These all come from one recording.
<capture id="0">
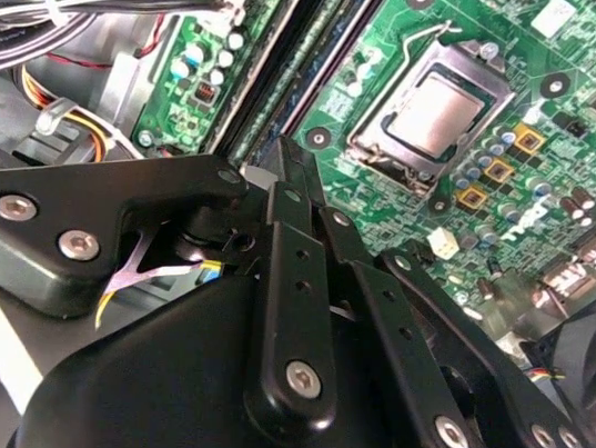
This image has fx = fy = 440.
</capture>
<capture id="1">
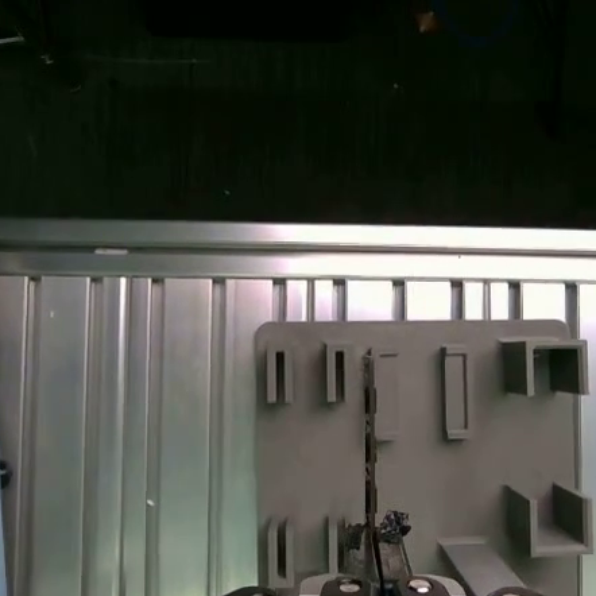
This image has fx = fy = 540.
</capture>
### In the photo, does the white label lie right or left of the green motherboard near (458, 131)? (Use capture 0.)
Right.

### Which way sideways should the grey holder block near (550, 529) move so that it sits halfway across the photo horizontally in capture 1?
Left.

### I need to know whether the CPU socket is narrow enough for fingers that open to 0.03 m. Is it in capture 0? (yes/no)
No.

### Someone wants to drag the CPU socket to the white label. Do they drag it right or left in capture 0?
Right.

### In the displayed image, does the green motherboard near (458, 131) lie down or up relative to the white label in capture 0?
Down.

